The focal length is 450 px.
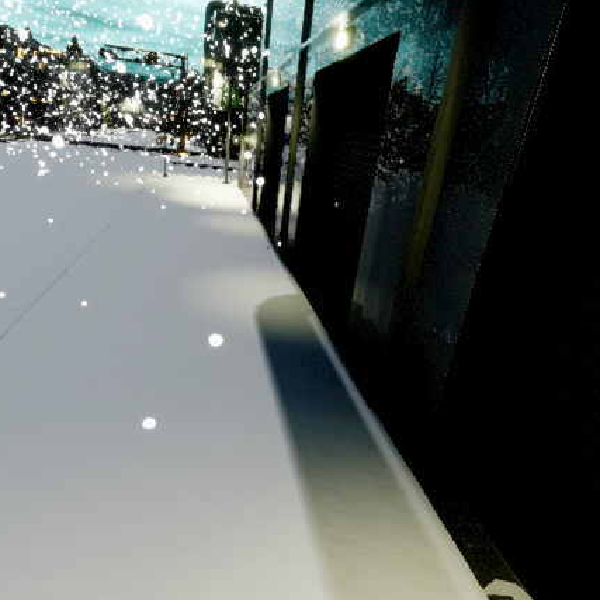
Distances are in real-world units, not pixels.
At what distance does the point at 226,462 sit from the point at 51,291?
5740mm

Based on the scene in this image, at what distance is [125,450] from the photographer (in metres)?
4.29

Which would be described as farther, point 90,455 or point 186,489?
point 90,455

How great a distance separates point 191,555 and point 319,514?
3.86 ft

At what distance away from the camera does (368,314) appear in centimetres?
597

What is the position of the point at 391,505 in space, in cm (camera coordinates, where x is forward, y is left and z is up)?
(407, -86, -195)

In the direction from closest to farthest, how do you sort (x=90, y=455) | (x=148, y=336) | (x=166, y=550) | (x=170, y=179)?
(x=166, y=550), (x=90, y=455), (x=148, y=336), (x=170, y=179)

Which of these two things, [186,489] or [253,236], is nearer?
[186,489]

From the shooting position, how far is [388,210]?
18.4 feet

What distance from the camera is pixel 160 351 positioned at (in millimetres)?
6446

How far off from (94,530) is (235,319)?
16.1ft

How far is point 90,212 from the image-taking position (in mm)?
16807

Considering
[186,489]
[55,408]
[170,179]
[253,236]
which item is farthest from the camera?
[170,179]

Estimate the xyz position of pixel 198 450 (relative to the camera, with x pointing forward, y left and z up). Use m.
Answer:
(4.43, 1.05, -1.56)

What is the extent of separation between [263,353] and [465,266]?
3470 millimetres

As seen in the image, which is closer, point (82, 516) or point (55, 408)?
point (82, 516)

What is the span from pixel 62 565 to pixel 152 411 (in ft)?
6.93

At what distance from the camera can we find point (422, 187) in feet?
15.9

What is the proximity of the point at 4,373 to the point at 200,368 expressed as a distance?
7.92 ft

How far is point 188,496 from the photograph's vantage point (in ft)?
12.5

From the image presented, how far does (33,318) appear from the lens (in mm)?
6993

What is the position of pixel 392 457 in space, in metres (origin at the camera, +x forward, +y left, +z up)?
(4.77, -1.00, -1.73)

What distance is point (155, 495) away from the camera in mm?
3780
